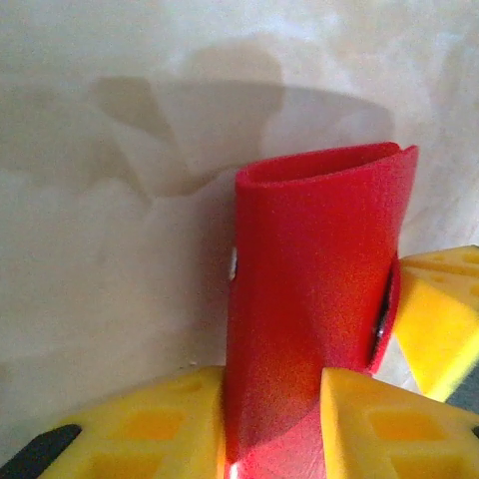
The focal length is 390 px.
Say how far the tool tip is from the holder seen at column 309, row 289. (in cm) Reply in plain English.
Straight-line range from the fingertips to the holder seen at column 309, row 289: 3.0 cm.
